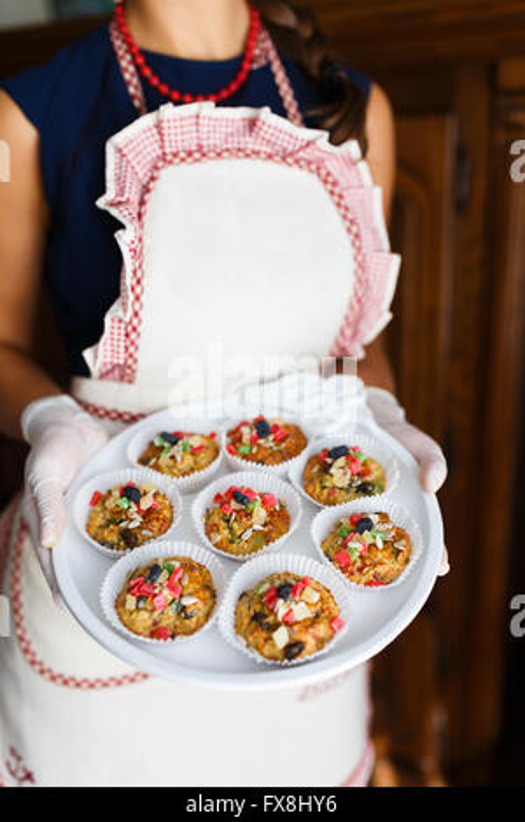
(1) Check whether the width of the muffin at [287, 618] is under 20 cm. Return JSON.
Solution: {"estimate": true}
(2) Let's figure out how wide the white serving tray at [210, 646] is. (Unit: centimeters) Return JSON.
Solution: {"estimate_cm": 28}
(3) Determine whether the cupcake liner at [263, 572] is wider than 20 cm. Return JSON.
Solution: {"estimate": false}
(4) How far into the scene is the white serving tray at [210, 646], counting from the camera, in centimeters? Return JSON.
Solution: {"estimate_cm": 92}
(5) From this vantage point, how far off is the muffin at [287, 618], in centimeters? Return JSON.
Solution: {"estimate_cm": 93}
